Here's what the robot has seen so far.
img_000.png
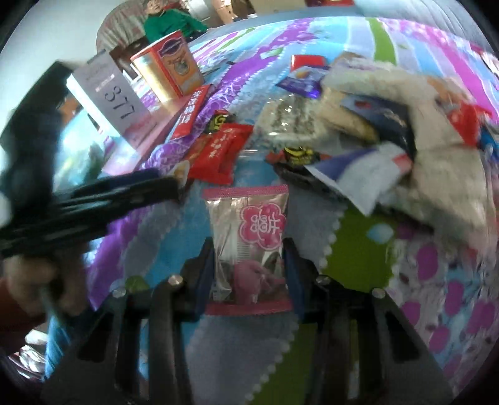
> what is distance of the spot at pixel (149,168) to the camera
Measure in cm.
18.3
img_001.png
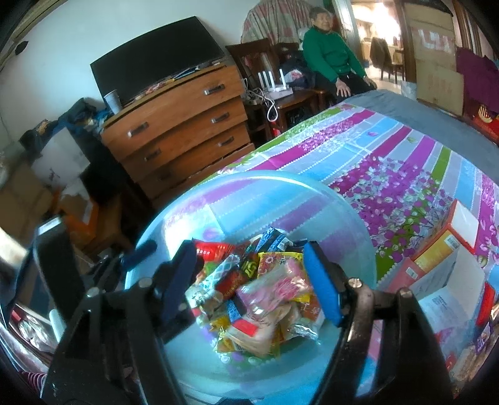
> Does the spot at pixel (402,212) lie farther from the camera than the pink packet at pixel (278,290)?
yes
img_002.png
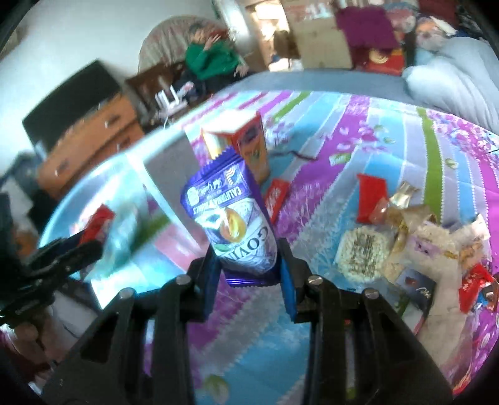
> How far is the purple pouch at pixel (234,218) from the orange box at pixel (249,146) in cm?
22.0
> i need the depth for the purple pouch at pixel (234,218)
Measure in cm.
9.7
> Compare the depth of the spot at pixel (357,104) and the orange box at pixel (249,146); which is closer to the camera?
orange box at pixel (249,146)
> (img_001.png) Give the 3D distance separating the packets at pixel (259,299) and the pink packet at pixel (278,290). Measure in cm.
2.7
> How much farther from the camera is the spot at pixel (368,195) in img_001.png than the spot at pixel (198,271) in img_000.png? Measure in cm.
29.9
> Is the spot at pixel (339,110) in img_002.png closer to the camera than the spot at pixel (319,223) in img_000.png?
no
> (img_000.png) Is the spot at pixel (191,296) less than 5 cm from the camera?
no
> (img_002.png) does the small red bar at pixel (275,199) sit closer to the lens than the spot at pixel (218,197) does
no
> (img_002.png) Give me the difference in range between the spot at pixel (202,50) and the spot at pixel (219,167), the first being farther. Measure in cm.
115.5
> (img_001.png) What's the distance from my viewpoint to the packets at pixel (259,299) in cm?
21.7
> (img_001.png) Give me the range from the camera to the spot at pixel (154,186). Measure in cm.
106.3
